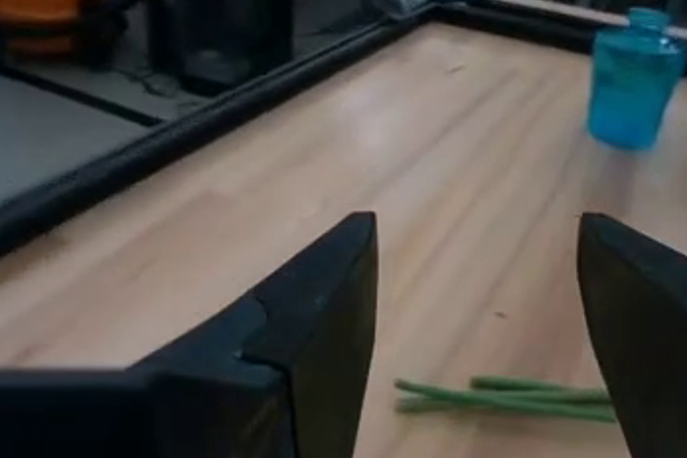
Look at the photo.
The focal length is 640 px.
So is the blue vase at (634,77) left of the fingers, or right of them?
right
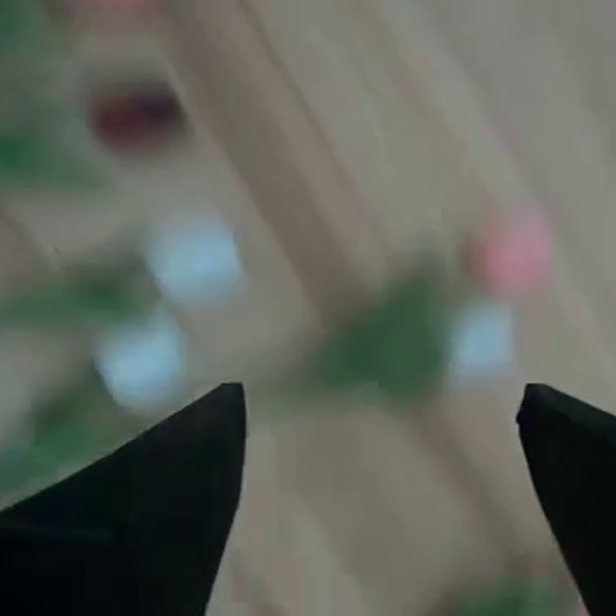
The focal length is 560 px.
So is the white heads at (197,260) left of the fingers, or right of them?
left
